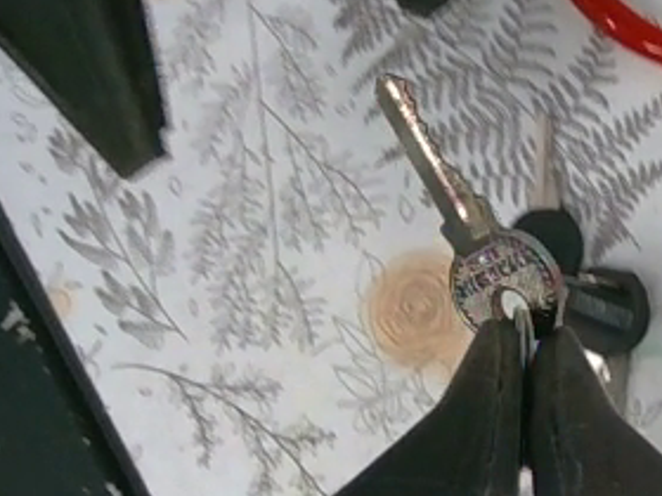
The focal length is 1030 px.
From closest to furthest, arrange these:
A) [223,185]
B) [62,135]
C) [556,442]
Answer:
[556,442] → [223,185] → [62,135]

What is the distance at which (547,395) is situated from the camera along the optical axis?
110mm

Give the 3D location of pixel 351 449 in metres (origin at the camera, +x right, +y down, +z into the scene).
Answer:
(0.008, 0.068, 0.351)

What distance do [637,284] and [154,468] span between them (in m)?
0.18

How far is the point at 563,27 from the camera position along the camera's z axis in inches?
14.06

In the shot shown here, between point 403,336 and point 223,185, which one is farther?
point 223,185

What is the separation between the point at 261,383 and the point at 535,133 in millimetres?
129

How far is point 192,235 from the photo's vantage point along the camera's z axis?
15.34 inches

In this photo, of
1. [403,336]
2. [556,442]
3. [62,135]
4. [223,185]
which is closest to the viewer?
[556,442]

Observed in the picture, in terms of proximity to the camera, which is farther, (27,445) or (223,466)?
(27,445)

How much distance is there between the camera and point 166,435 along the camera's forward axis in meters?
0.38

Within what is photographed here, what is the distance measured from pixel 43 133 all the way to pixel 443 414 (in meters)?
0.34

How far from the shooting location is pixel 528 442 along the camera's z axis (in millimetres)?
103

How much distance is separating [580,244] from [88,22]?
8.85 inches

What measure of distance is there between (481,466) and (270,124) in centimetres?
30.7

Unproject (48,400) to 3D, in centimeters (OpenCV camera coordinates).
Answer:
(-9.8, 5.4, 39.3)

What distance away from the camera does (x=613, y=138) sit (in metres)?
0.34

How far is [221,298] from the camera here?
38.0 centimetres

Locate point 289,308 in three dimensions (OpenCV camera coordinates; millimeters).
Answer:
(-13, 21, 370)

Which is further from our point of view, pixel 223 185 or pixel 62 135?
pixel 62 135

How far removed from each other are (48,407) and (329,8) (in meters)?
0.18

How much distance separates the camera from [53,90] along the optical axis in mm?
160

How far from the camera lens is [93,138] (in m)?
0.16
